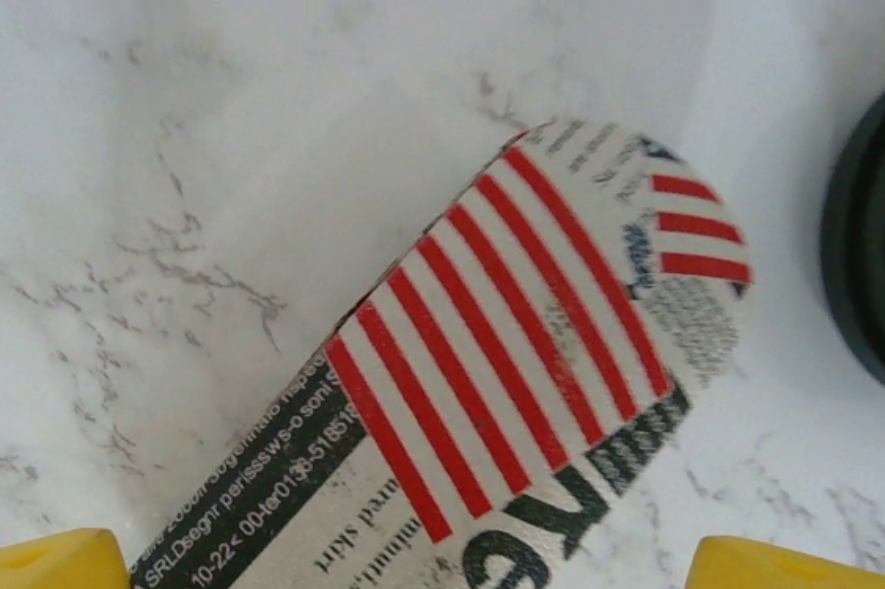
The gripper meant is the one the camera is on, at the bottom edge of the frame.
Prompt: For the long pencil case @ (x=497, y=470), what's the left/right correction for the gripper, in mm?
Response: 15 mm to the right

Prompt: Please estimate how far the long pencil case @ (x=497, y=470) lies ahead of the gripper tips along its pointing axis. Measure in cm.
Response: 1.2 cm

